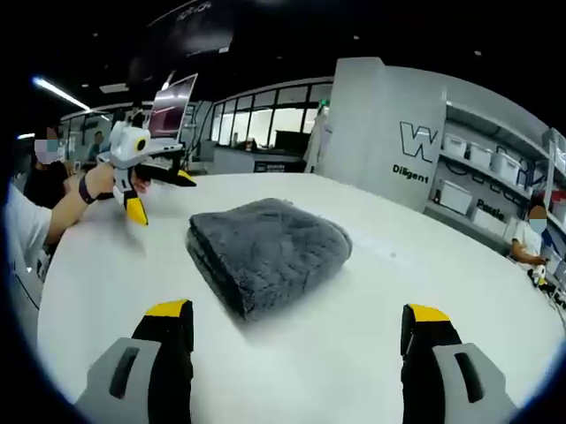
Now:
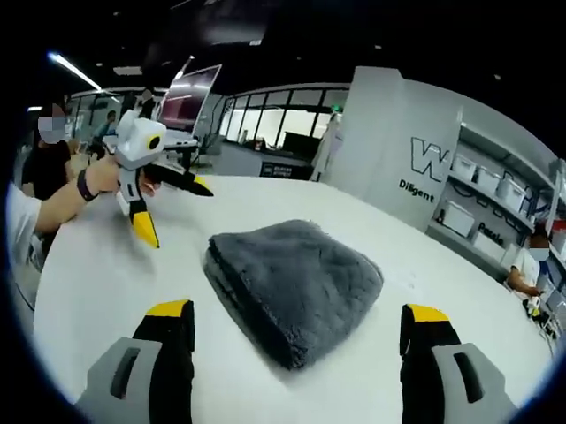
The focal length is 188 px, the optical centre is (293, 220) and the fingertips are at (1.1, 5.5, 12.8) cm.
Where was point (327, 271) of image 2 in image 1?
[286, 233]
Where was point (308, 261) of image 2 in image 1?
[269, 226]
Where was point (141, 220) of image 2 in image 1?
[133, 204]
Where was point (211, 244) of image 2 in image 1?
[191, 223]
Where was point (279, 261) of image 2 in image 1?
[243, 227]
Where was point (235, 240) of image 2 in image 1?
[211, 217]
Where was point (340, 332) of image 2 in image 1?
[296, 282]
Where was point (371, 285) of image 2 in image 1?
[332, 243]
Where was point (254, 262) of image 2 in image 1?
[222, 231]
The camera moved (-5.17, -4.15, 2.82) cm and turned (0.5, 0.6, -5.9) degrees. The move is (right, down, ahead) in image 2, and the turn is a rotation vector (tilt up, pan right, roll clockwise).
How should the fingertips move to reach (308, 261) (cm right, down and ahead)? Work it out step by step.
Same point in image 1: (269, 226)
Lens distortion: small
Corrected for the turn = (269, 226) rotated by (-0.5, -0.6, 5.9) degrees = (266, 225)
Parallax in x = 266 − 308 = -42 px
Pixels from centre = 266 − 293 = -27 px
Depth = (focal length × move right − pixels from centre × move ahead) / parallax = (188 × (-5.17) − (-27) × 2.82) / (-42) = (-971.96 − (-76.14)) / (-42) = -895.82 / (-42) = 21.3 cm
Right of the camera = (x − centre x) × depth / focal length = (308 − 293) × 21.3 / 188 = 1.7 cm
Down from the camera = (y − centre y) × depth / focal length = (261 − 220) × 21.3 / 188 = 4.6 cm
Offset = (right, down, depth) − fingertips = (1.7, 4.6, 21.3) − (1.1, 5.5, 12.8) = (0.6, -0.9, 8.5) cm
Between the fingers? no
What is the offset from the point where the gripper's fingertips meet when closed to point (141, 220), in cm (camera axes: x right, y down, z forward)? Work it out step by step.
Same point in image 1: (133, 204)
Lens distortion: too large to triangulate
Depth ≈ 16.0 cm
Right of the camera ≈ -17.2 cm
Down from the camera ≈ -0.1 cm
Offset = (right, down, depth) − fingertips = (-17.2, -0.1, 16.0) − (1.1, 5.5, 12.8) = (-18.3, -5.6, 3.2) cm
Between the fingers? no
